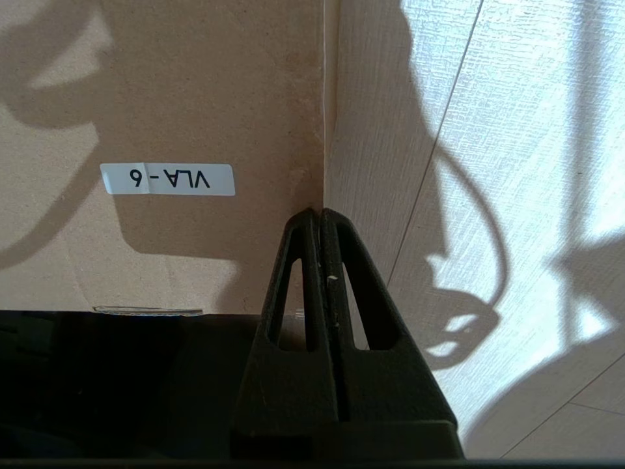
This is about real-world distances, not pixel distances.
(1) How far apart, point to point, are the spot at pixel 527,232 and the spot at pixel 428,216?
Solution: About 65 millimetres.
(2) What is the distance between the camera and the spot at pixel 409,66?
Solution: About 234 millimetres.
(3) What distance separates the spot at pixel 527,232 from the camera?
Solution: About 291 millimetres.
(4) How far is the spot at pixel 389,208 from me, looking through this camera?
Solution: About 298 millimetres.
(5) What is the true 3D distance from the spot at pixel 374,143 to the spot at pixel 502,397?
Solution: About 301 millimetres.
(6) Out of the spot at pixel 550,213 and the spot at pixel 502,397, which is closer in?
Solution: The spot at pixel 550,213.
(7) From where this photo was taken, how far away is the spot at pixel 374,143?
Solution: About 267 millimetres.
